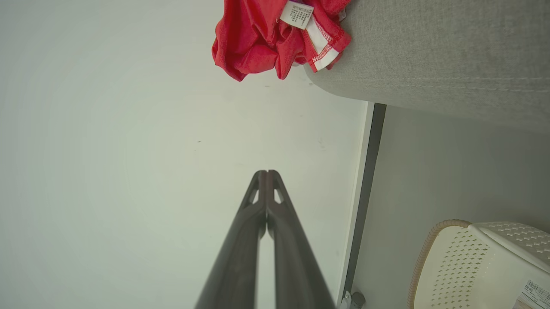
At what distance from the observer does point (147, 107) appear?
561 mm

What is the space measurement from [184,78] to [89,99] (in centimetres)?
25.6

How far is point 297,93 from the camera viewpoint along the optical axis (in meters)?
0.59

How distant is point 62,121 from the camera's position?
54.2 cm

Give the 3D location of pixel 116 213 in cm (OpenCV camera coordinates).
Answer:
(-53.1, 14.0, 68.6)

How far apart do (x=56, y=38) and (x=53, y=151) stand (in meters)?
0.30

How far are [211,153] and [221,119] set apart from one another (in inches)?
4.35

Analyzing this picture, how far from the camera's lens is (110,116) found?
0.56 metres

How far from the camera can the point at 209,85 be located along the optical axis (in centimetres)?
55.7

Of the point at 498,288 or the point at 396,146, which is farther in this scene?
the point at 396,146

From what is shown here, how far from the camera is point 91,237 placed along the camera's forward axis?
2.338 feet

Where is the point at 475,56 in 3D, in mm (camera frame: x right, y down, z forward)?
(119, -69, 120)

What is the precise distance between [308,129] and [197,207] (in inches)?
17.74

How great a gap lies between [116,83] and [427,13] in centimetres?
65.3

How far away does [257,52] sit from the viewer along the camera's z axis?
0.28m

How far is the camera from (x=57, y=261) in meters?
0.74

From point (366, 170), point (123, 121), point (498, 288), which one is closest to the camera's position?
point (498, 288)

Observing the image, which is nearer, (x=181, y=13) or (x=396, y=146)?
(x=181, y=13)

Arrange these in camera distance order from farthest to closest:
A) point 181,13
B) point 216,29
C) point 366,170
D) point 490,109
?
1. point 366,170
2. point 181,13
3. point 216,29
4. point 490,109

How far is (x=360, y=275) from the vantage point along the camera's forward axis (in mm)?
878

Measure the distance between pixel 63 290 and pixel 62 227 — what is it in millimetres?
352

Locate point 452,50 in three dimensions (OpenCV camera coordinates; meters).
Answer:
(0.114, -0.078, 0.131)

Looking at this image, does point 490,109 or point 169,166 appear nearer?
point 490,109
